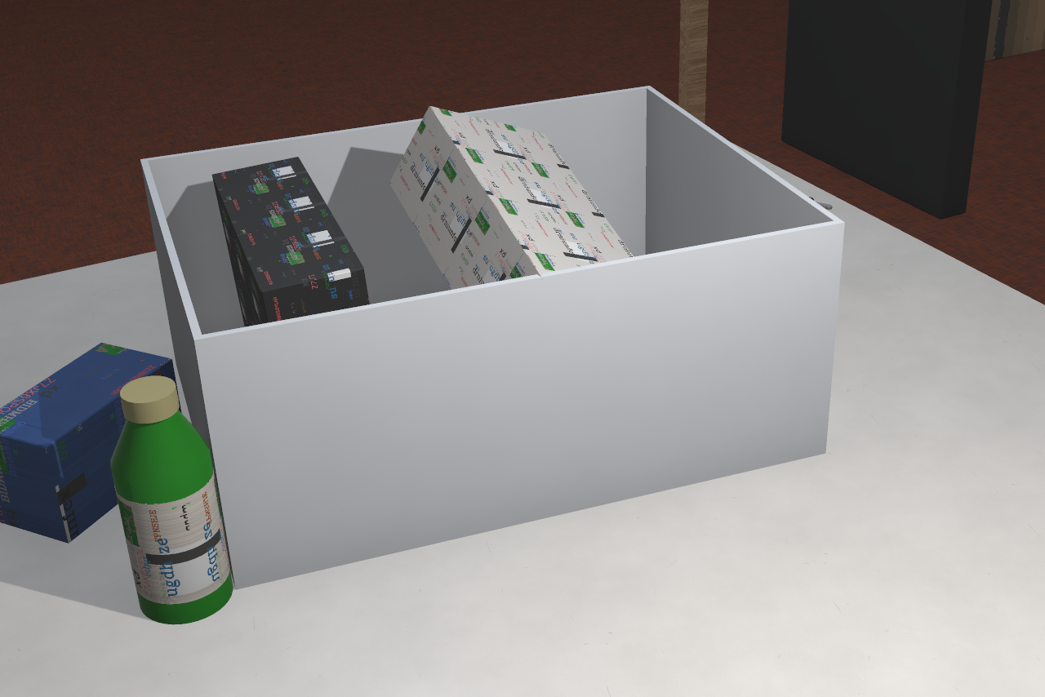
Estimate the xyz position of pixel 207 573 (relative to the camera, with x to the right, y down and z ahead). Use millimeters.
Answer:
(-181, 130, 803)

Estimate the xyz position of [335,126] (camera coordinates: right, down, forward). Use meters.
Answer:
(-0.491, -0.584, 3.670)

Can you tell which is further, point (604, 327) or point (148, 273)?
point (148, 273)

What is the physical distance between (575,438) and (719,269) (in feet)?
0.450

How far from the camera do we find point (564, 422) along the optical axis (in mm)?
861

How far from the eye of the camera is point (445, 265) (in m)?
0.889

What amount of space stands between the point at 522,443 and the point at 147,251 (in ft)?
7.562

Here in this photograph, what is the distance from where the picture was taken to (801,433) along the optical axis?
3.049 feet

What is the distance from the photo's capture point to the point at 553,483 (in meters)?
0.879

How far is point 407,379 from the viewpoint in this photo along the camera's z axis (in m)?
0.810

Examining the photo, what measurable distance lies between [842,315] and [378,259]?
1.228 feet

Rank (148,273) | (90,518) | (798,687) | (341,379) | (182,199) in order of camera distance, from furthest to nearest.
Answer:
(148,273)
(182,199)
(90,518)
(341,379)
(798,687)

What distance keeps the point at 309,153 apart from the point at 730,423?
378 mm

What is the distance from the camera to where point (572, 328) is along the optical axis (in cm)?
83.2

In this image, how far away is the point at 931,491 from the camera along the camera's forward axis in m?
0.901

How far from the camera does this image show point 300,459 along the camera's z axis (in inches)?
31.90

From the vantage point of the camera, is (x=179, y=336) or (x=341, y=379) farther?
(x=179, y=336)

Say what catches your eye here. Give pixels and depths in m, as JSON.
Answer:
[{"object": "box", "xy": [68, 441], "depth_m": 0.865}]
